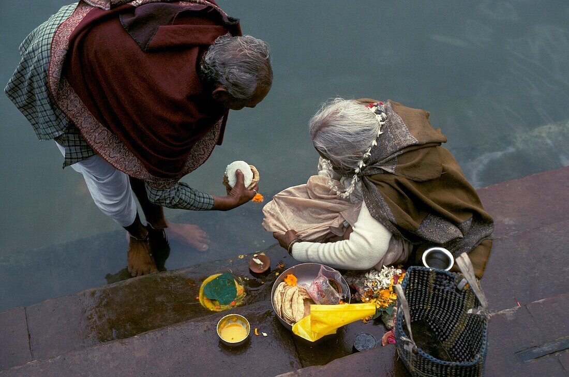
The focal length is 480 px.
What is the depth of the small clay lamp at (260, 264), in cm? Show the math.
Edge pixels: (248, 263), (270, 263)
True span ≈ 15.1 cm
Span in the image = 270 − 248 = 22 px
Distance from the camera = focal length × true span ÷ span in the image = 480 × 15.1 ÷ 22 = 329.5 cm
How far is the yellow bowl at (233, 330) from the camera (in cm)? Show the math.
Edge pixels: (216, 330), (250, 330)
True span ≈ 19.0 cm
Span in the image = 250 − 216 = 34 px
Distance from the camera = focal length × true span ÷ span in the image = 480 × 19.0 ÷ 34 = 268.2 cm
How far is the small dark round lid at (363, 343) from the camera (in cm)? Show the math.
Edge pixels: (352, 343), (377, 342)
True span ≈ 13.3 cm
Span in the image = √((377 − 352)² + (343 − 342)²) = 25 px
Distance from the camera = focal length × true span ÷ span in the image = 480 × 13.3 ÷ 25 = 255.4 cm
